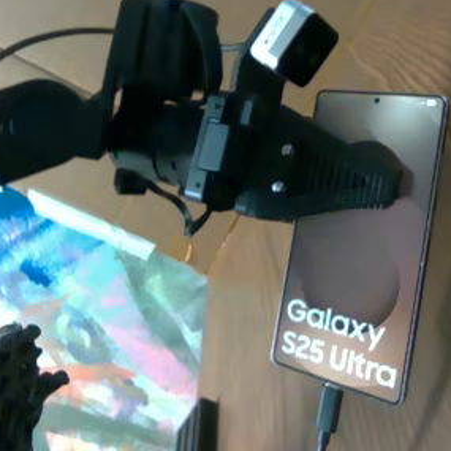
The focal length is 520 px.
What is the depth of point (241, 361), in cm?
56.9
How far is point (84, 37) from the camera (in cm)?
78.3
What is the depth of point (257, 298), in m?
0.615
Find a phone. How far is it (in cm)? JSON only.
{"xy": [344, 341], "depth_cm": 27.2}
